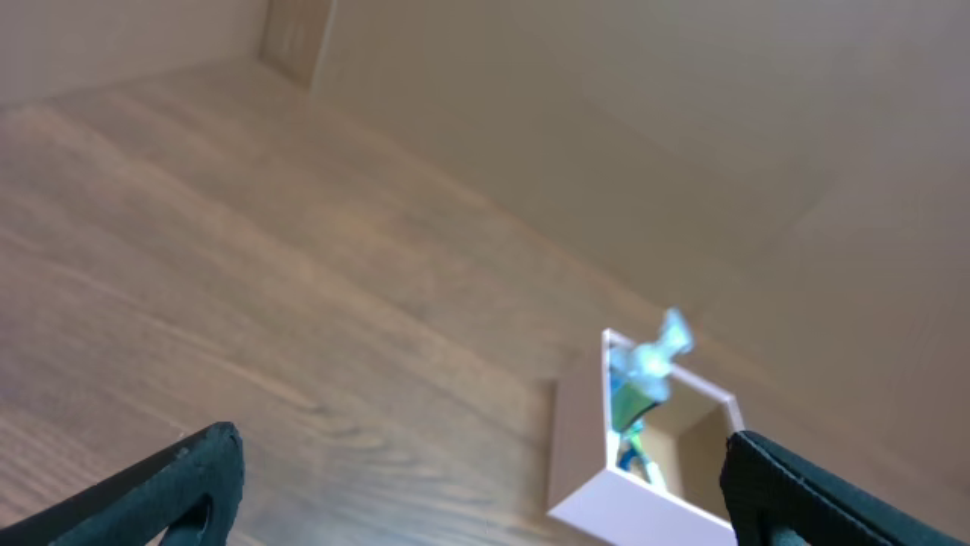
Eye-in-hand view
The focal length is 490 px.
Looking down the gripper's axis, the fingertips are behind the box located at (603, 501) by 9 inches.
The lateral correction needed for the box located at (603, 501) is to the right.
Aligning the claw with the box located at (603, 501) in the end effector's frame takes 4 inches to the right and 12 inches down.
